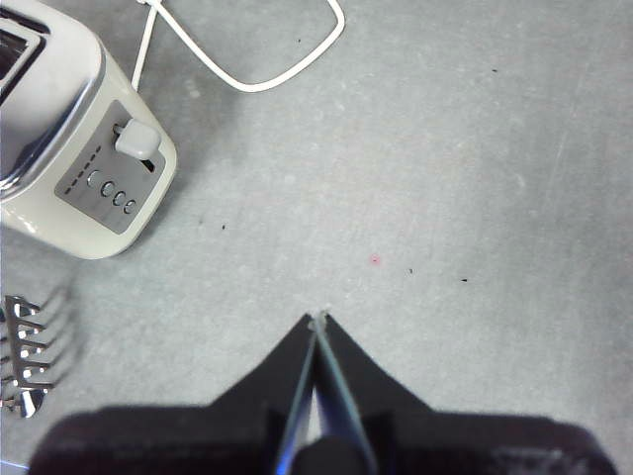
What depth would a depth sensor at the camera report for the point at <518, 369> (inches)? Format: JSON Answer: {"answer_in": 16.3}
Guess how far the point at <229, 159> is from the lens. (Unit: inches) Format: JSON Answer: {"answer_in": 18.6}
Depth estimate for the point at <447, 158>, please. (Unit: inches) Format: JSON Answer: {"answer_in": 18.6}
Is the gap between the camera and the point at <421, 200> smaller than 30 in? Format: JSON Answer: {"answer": true}
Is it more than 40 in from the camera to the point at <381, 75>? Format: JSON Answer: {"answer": false}
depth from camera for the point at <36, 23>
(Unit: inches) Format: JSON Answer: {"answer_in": 12.0}
